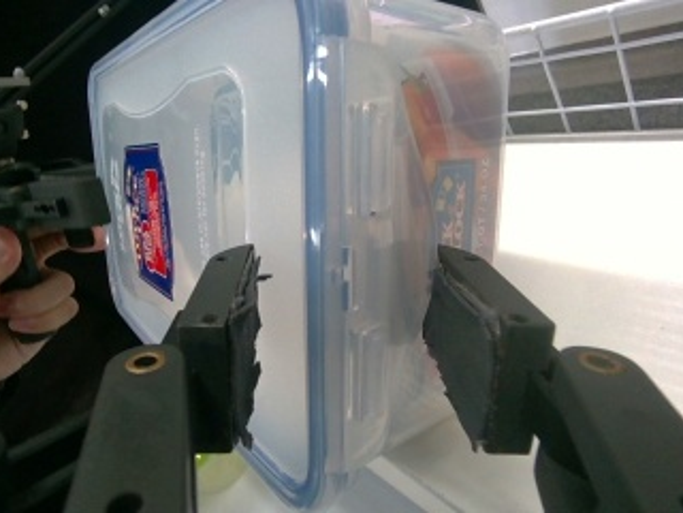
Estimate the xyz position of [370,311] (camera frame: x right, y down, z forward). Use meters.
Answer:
(0.006, 0.011, 0.099)

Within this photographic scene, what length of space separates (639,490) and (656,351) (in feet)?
1.068

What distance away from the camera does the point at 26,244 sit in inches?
10.58

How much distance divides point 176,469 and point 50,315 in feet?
0.945

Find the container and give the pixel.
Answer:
(278, 161)

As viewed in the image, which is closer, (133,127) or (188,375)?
(188,375)

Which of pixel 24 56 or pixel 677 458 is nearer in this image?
pixel 677 458

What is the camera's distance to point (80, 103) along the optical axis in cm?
100.0

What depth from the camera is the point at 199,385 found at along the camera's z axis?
7.0 centimetres

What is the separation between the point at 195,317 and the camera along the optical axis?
0.234ft

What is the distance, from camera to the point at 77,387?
1152 mm

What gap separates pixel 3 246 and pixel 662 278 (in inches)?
16.88

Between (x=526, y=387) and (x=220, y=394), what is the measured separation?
0.048 m

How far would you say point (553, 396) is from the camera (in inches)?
2.76

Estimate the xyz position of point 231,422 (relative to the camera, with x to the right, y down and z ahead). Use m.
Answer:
(-0.018, 0.027, 0.074)

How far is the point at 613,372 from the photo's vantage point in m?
0.068

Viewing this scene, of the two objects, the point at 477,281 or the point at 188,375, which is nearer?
the point at 188,375

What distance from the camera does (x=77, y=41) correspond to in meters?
0.961
